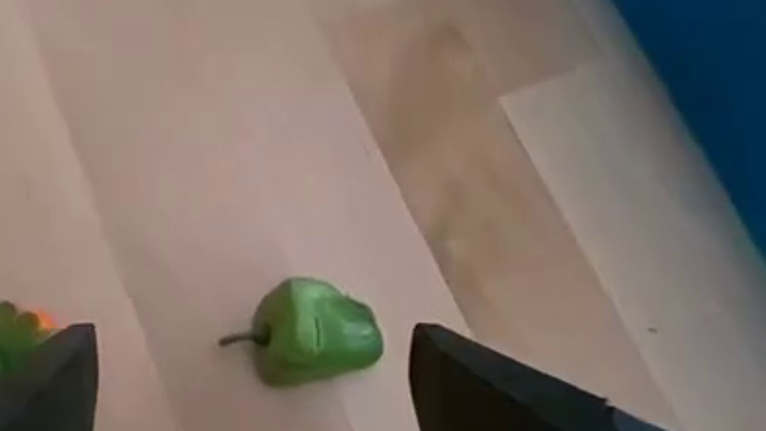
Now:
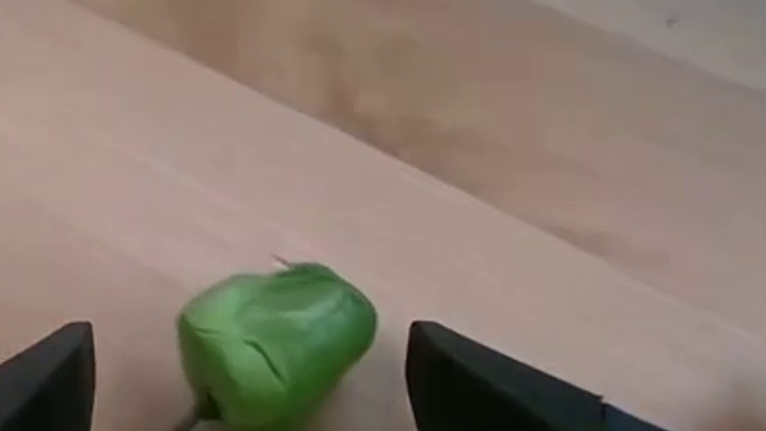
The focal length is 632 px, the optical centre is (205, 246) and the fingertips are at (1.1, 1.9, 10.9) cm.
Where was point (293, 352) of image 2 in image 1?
[331, 339]
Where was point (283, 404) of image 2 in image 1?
[311, 359]
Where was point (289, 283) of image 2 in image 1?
[350, 307]
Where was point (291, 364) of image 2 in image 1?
[327, 344]
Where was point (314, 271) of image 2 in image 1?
[366, 311]
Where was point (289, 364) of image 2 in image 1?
[326, 343]
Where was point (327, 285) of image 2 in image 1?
[367, 322]
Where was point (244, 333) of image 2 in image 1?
[315, 311]
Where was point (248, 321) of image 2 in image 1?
[320, 308]
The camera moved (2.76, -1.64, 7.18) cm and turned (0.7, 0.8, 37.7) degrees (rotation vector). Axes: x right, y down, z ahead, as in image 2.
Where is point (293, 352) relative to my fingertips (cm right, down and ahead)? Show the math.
Same point in image 1: (331, 339)
Lens distortion: small
Without the rotation = (331, 339) rotated by (-0.7, -0.8, -37.7) degrees = (355, 253)
Parallax in y = 253 - 352 = -99 px
Pixels from centre = 253 - 246 = 7 px
Depth = (focal length · move down - pixels from centre · move ahead) / parallax = (632 · (-1.64) - 7 · 7.18) / (-99) = (-1036.48 - 50.26) / (-99) = -1086.74 / (-99) = 11.0 cm
Right of the camera = (x - centre x) · depth / focal length = (293 - 205) · 11.0 / 632 = 1.5 cm
Down from the camera = (y - centre y) · depth / focal length = (352 - 246) · 11.0 / 632 = 1.8 cm
From the fingertips = (right, down, depth) - fingertips = (1.5, 1.8, 11.0) - (1.1, 1.9, 10.9) = (0.4, -0.1, 0.1) cm
Between the fingers? yes
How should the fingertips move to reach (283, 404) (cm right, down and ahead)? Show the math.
Same point in image 1: (311, 359)
Lens distortion: small
Without the rotation = (311, 359) rotated by (-0.7, -0.8, -37.7) degrees = (352, 281)
Parallax in y = 281 - 404 = -123 px
Pixels from centre = 281 - 246 = 35 px
Depth = (focal length · move down - pixels from centre · move ahead) / parallax = (632 · (-1.64) - 35 · 7.18) / (-123) = (-1036.48 - 251.3) / (-123) = -1287.78 / (-123) = 10.5 cm
Right of the camera = (x - centre x) · depth / focal length = (283 - 205) · 10.5 / 632 = 1.3 cm
Down from the camera = (y - centre y) · depth / focal length = (404 - 246) · 10.5 / 632 = 2.6 cm
From the fingertips = (right, down, depth) - fingertips = (1.3, 2.6, 10.5) - (1.1, 1.9, 10.9) = (0.2, 0.7, -0.4) cm
Between the fingers? yes
